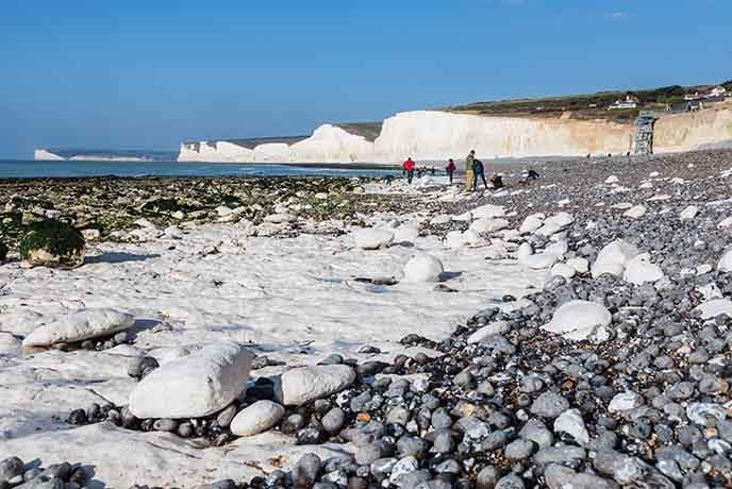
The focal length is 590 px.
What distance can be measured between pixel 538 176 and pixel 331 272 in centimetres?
1628

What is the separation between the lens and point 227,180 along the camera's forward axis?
37.4 meters

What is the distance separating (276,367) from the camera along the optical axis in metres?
4.45

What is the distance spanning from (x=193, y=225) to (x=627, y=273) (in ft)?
33.8

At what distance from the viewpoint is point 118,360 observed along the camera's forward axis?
460cm

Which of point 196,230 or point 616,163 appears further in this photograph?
point 616,163

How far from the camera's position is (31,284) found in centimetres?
715

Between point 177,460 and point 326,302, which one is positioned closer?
point 177,460

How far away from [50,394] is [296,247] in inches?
253

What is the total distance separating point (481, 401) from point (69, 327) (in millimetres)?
3436

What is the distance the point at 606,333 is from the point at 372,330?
2046mm

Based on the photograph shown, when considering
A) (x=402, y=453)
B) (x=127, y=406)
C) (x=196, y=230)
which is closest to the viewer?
(x=402, y=453)

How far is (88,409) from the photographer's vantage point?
12.0 feet

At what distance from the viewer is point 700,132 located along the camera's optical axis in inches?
2063

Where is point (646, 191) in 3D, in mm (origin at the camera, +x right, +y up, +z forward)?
(5828, 1095, 12281)

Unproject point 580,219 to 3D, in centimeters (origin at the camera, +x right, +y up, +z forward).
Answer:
(368, 43, 1013)

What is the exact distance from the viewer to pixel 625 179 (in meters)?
15.4

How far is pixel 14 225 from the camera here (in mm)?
13109

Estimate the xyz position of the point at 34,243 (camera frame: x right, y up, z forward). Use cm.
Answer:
(-453, 1, 807)

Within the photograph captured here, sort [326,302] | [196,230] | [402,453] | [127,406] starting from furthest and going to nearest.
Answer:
[196,230]
[326,302]
[127,406]
[402,453]

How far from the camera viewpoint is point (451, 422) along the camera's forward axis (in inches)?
127

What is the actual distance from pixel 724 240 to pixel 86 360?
6.26m

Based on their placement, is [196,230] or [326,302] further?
[196,230]
